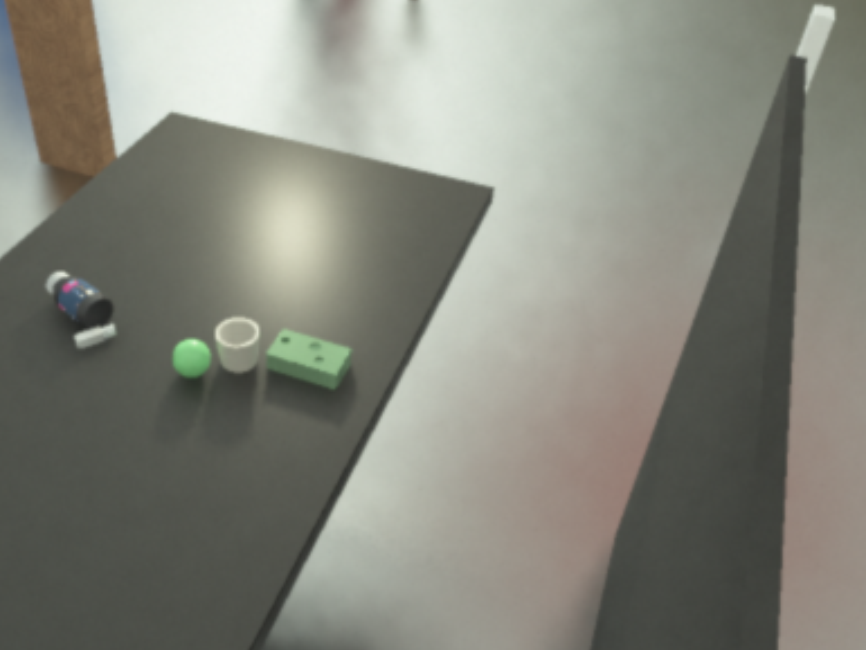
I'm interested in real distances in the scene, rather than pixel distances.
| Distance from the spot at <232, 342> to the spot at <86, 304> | 17.9 centimetres |
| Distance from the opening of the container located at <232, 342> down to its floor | 3.6 centimetres |
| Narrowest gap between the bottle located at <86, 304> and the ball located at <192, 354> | 11.8 centimetres |
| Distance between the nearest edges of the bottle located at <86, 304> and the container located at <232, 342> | 14.7 centimetres |
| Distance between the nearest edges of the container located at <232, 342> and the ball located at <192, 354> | 1.1 centimetres |
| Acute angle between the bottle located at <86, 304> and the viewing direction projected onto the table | 56 deg |
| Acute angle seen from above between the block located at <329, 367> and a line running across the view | 18 deg |
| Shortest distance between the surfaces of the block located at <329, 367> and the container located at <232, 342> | 1.2 centimetres |
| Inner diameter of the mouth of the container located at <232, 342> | 4.3 centimetres |
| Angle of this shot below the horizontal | 41 deg |
